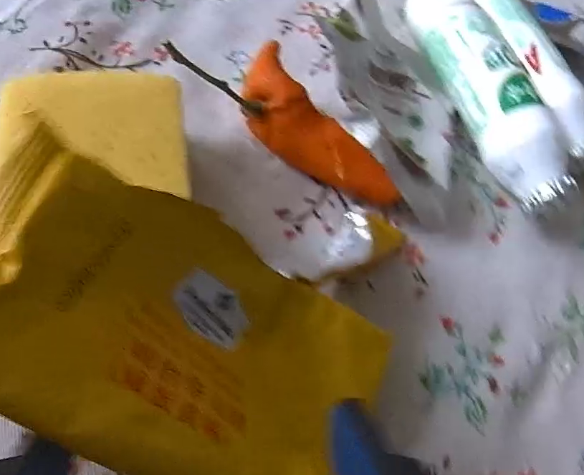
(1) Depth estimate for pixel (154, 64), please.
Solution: approximately 181 millimeters
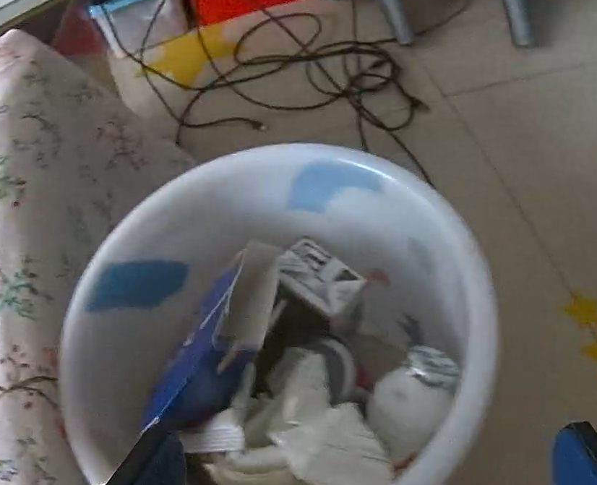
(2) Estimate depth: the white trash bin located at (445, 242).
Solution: approximately 193 millimeters
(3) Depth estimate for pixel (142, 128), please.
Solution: approximately 434 millimeters
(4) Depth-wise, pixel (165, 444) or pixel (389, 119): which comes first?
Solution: pixel (165, 444)
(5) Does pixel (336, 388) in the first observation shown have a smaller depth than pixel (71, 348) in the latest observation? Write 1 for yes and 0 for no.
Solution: 1
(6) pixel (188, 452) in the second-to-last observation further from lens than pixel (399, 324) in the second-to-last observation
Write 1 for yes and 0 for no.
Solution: 0
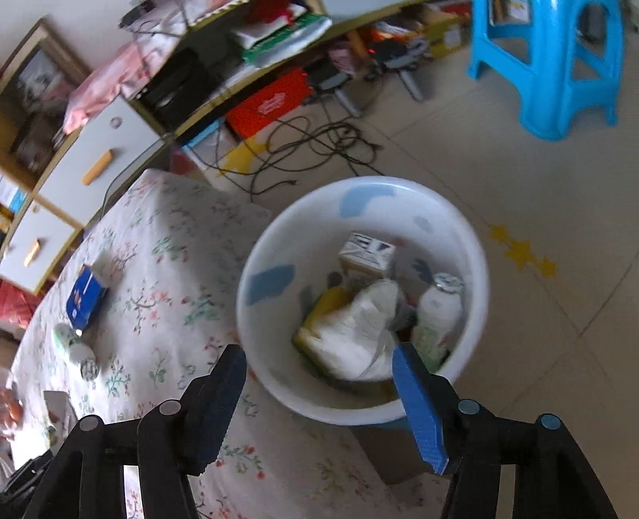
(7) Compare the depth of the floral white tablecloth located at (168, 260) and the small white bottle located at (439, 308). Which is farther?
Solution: the floral white tablecloth
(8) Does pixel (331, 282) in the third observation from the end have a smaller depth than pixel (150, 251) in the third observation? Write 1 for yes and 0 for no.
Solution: 1
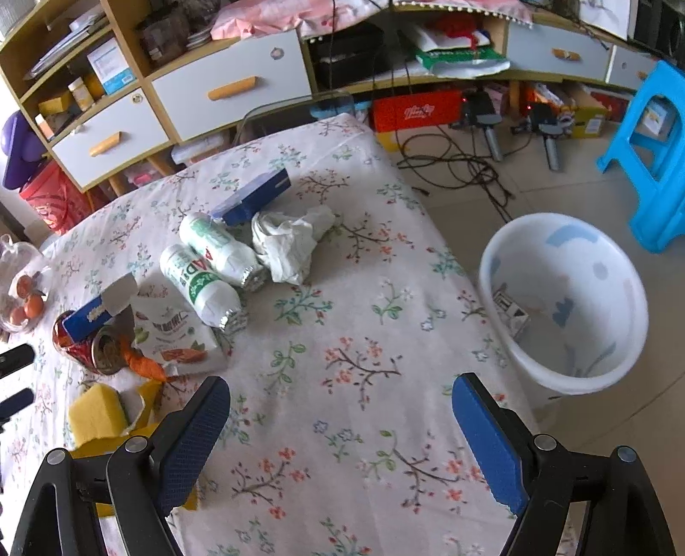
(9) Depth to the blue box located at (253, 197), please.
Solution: approximately 246 millimeters
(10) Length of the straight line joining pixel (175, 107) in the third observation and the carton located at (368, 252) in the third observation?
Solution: approximately 619 millimeters
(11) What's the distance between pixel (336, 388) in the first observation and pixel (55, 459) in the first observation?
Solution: approximately 72 millimeters
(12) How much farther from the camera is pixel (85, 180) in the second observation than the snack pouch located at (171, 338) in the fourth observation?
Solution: 93 millimeters
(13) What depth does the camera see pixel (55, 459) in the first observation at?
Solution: approximately 82 millimeters
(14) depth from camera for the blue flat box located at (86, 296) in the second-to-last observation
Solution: approximately 237 millimeters
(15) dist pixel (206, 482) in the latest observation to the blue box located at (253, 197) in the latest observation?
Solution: approximately 245 millimeters
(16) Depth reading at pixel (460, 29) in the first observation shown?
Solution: approximately 205 millimeters
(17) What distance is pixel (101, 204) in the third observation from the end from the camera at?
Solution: approximately 330 millimeters
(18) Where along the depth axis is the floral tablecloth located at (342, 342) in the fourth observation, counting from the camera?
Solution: approximately 225 millimeters
